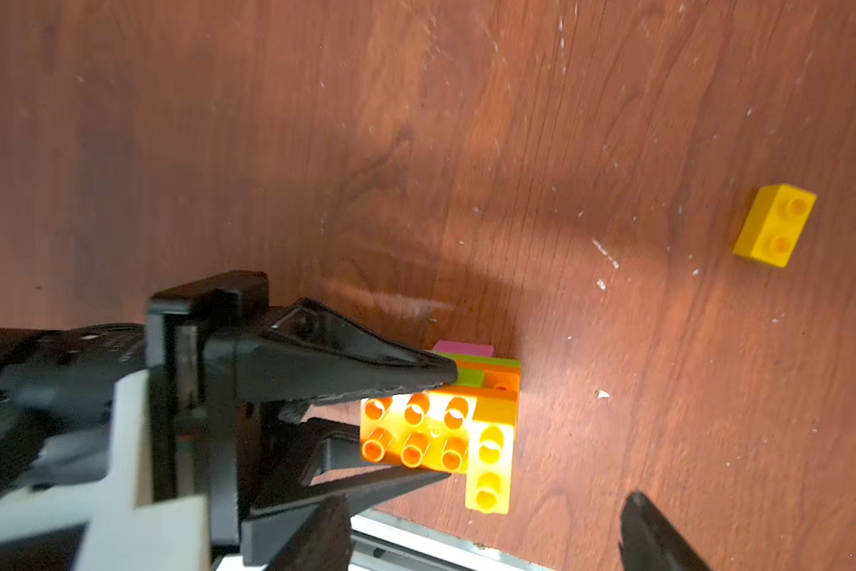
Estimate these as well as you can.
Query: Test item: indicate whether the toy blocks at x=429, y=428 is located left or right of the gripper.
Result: Left.
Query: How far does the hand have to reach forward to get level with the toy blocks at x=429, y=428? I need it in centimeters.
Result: 6.1 cm.
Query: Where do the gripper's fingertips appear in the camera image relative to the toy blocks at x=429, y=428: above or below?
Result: Below.
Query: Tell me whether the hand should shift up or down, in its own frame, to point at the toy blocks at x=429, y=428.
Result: Down.
